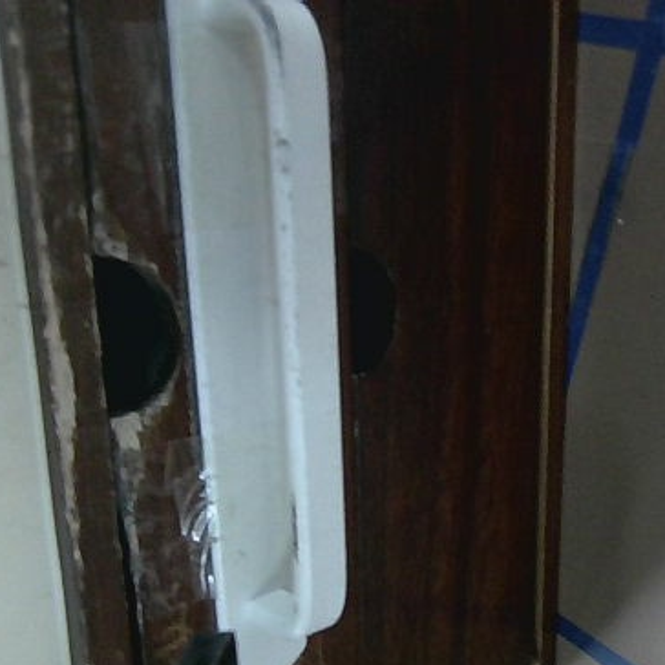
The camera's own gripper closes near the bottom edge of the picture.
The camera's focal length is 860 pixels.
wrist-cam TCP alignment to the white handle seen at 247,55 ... 56 mm to the left, 117 mm up.
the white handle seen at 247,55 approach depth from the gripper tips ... 66 mm.
